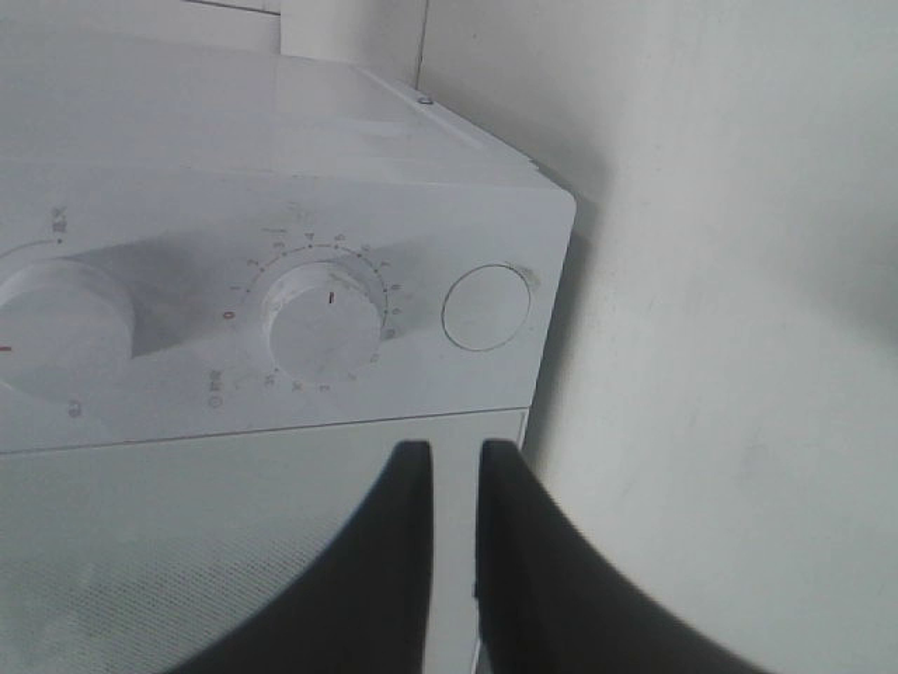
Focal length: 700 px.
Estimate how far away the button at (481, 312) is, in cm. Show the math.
Physical size ≈ 3.5 cm
Opposite edges: (458, 344), (513, 270)
Size in the image = √((513 − 458)² + (344 − 270)²) = 92 px
Depth = focal length × physical size ÷ size in the image = 700 × 3.5 ÷ 92 = 26.6 cm
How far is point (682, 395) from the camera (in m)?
0.228
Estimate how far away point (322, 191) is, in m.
0.221
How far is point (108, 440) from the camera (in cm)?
23.1
